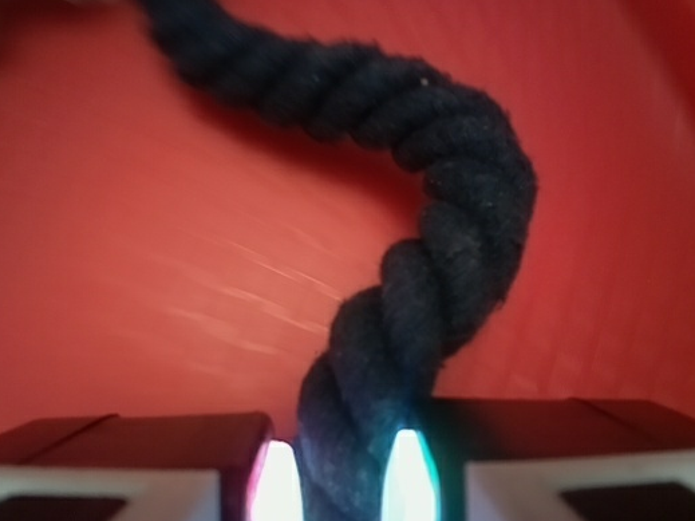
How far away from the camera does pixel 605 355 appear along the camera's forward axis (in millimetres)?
97

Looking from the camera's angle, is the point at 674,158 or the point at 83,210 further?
the point at 674,158

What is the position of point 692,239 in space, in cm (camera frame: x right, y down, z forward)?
(8.6, -0.6, 10.7)

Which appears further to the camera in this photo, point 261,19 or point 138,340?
point 261,19

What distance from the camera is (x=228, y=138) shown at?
10.0cm

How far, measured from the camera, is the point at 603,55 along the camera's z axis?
118mm

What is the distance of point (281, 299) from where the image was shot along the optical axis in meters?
0.092

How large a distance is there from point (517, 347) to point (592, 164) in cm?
5.0

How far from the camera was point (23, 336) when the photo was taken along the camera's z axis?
84 mm

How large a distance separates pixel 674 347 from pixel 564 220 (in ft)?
0.127

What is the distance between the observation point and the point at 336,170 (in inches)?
3.97

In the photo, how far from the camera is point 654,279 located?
10.3 cm

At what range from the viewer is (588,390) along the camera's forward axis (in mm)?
94

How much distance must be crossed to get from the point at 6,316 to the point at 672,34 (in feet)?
0.580

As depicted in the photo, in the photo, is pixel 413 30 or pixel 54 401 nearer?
pixel 54 401

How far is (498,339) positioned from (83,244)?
91 millimetres

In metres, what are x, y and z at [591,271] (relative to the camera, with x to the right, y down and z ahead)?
(0.056, 0.002, 0.102)

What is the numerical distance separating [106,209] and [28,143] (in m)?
0.026

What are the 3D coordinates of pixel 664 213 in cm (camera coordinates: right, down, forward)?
(7.8, -1.2, 10.8)

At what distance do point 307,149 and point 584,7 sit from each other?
90 mm

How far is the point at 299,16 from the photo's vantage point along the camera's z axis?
0.110 meters
